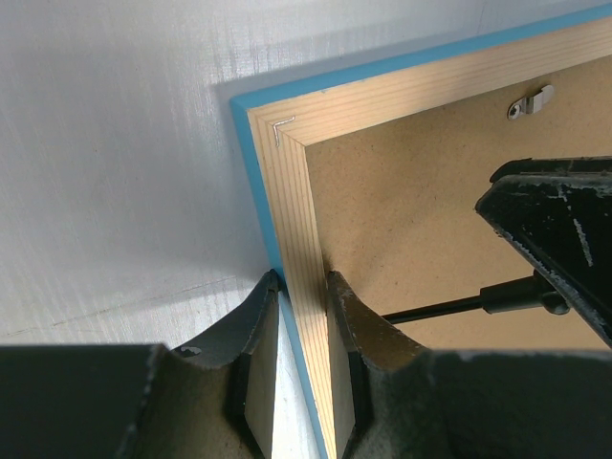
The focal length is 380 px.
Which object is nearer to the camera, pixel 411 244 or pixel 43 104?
pixel 43 104

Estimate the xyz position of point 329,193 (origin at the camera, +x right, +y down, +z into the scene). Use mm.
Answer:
(7, -14, 128)

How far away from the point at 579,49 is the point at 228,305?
0.160 meters

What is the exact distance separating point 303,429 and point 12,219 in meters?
0.164

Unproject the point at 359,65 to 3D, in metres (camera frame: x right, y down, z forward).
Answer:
(0.016, -0.055, 0.121)

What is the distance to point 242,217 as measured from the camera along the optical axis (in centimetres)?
12.9

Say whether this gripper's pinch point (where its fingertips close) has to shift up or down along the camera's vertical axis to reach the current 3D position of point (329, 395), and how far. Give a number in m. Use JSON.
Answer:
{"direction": "down", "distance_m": 0.053}

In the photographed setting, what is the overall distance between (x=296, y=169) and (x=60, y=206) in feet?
0.224

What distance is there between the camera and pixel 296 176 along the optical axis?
110mm

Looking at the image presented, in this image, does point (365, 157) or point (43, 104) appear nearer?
point (43, 104)

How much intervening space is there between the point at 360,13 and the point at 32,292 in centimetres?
13.2

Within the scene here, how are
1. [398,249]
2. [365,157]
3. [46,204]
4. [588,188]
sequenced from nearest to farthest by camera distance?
[588,188] → [46,204] → [365,157] → [398,249]

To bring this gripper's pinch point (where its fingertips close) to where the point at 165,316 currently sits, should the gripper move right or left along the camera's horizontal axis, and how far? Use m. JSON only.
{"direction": "left", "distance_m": 0.050}

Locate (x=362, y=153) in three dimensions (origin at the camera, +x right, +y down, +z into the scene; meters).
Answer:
(0.018, -0.028, 0.126)

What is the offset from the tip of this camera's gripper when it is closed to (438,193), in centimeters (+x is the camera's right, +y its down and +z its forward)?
(5.4, -3.4, 0.1)

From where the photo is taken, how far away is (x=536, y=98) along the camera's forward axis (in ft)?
0.480

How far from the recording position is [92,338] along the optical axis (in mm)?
128

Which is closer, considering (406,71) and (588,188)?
(588,188)

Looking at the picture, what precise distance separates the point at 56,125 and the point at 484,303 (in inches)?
5.71

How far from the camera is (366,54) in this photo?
4.77 inches

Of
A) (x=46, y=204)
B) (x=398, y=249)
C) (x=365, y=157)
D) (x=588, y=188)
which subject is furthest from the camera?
(x=398, y=249)

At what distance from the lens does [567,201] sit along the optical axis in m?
0.087

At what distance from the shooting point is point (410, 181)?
14.1cm

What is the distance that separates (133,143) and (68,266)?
0.043 meters

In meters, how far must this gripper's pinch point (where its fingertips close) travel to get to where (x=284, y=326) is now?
0.024

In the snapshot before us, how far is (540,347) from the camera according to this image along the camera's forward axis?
0.830 feet

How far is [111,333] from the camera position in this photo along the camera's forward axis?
0.425 ft
